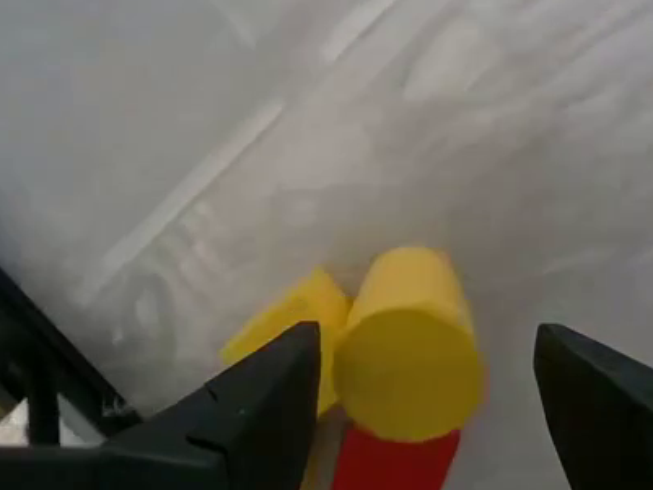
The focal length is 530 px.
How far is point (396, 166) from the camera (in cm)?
15.6
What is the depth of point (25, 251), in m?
0.171
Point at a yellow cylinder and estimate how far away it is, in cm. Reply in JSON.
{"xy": [407, 344], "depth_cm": 10.1}
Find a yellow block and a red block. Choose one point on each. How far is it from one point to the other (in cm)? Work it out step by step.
Yellow block: at (308, 301), depth ≈ 14.9 cm
Red block: at (393, 469), depth ≈ 13.9 cm
Difference in the image plane ≈ 4.9 cm
Depth difference = 14.9 - 13.9 = 1.0 cm
Straight-line distance = √(difference in the image plane² + depth difference²) = √(4.9² + 1.0²) = 5.0 cm
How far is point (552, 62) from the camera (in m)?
0.147
